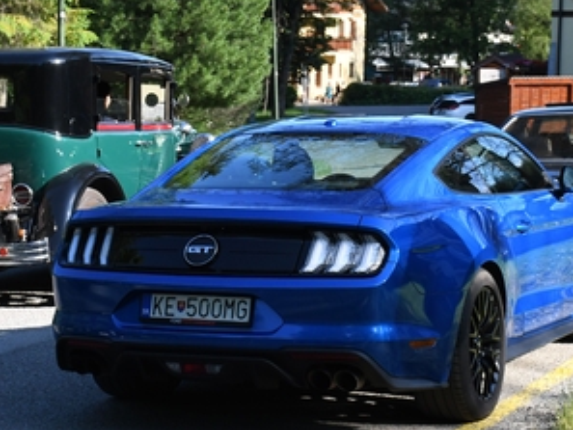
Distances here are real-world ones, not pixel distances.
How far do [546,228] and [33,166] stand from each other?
192 inches

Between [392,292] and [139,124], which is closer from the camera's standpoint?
[392,292]

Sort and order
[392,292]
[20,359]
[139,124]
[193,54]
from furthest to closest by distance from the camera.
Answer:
[193,54] → [139,124] → [20,359] → [392,292]

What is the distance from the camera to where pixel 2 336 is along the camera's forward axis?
32.8 ft

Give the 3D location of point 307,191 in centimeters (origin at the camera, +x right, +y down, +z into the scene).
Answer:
(10, -11, 698)

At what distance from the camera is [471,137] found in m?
8.02

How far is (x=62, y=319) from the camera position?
6.95 meters

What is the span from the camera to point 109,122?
12804 millimetres

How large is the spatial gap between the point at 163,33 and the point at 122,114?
4045 cm

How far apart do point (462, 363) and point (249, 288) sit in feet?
3.62

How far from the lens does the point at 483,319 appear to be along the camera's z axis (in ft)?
23.6

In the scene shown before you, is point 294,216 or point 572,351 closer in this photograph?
point 294,216

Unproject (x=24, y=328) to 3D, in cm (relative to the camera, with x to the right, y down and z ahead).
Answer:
(-182, 79, 1040)

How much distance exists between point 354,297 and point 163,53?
47.9 meters

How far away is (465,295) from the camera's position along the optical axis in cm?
688

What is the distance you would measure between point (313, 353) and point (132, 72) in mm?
7380

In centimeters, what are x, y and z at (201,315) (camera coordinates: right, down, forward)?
(-37, 44, 659)

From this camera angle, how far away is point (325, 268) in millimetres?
6487

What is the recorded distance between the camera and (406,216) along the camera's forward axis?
669cm

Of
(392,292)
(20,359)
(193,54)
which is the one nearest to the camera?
(392,292)

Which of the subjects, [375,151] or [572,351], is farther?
[572,351]

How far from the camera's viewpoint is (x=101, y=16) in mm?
52762

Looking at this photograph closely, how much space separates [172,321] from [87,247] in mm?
632
